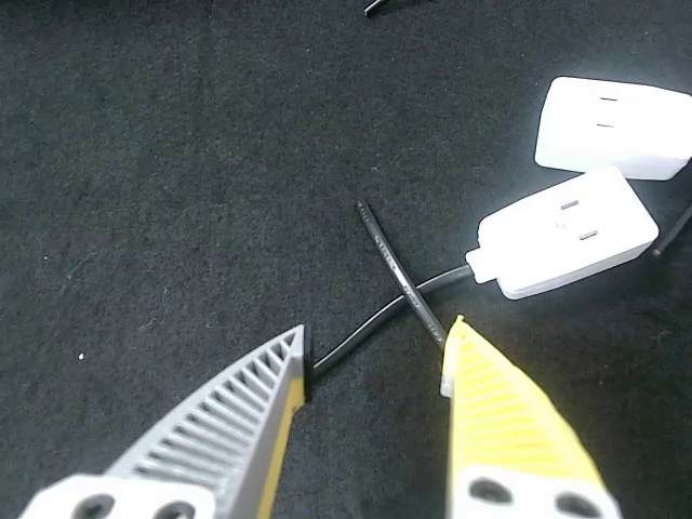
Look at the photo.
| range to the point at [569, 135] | 17.7 cm |
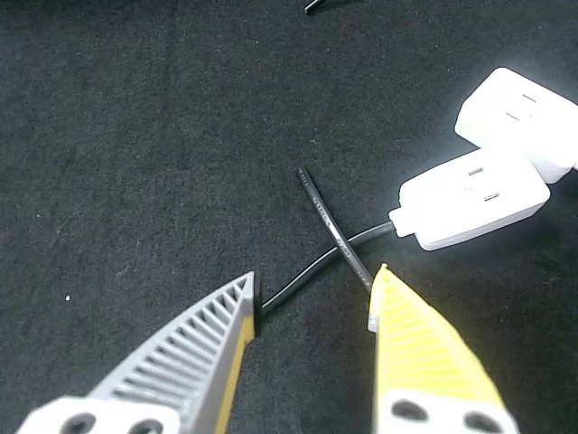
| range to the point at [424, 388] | 8.4 cm |
